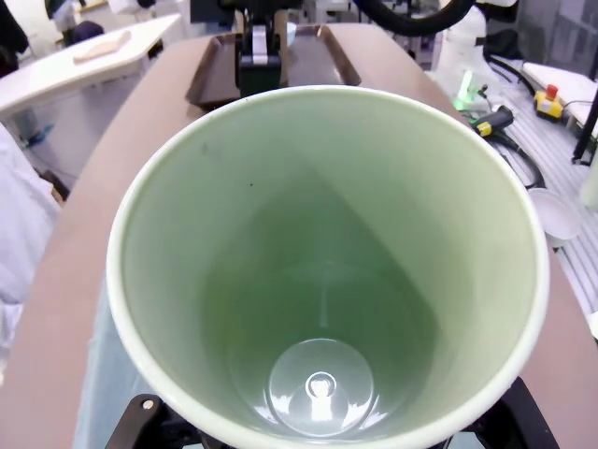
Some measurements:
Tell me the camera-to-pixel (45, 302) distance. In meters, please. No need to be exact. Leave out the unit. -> 0.3
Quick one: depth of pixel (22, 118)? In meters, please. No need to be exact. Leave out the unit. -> 2.4
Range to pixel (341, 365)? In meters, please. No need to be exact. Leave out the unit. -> 0.2
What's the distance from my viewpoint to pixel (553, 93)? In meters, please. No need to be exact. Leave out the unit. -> 0.7
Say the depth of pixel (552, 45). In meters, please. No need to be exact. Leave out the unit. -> 2.4
